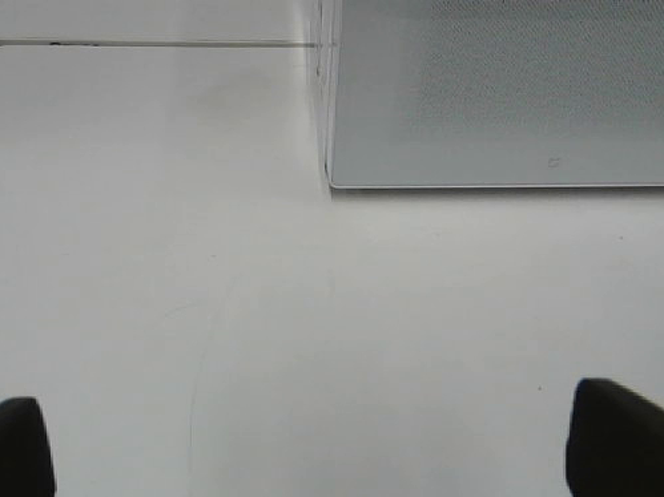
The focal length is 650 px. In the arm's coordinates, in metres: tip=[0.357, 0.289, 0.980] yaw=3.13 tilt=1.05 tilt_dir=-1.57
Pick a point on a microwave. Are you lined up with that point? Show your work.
Microwave: at (442, 93)
Where the gripper would land if lowered vertically: below the image
Error right in the image ≈ 0.097 m
Error up in the image ≈ 0.358 m
Image right, in the arm's axes = (cos(yaw), sin(yaw)) = (cos(3.13), sin(3.13)) = (-1.000, 0.012)
Image up, in the arm's axes = (-sin(yaw), cos(yaw)) = (-0.012, -1.000)
Move = error right × image right + error up × image up = 0.097 × (-1.000, 0.012) + 0.358 × (-0.012, -1.000) = (-0.101, -0.357) m
New position = tip + move = (0.357, 0.289) + (-0.101, -0.357) = (0.256, -0.068) m
Distance to move = √((-0.101)² + (-0.357)²) = 0.371 m
Lined up (within 0.02 m)? 0.371 ≥ 0.02, so no
